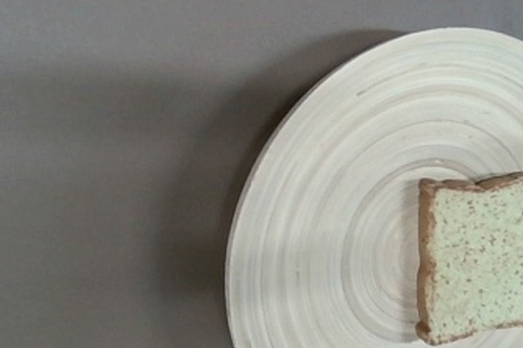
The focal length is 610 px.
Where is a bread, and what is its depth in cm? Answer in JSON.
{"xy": [511, 244], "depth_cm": 43.3}
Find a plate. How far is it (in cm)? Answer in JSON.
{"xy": [459, 100], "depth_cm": 39.8}
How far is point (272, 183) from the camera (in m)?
0.343
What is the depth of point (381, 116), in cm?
37.6
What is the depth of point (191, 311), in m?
0.380
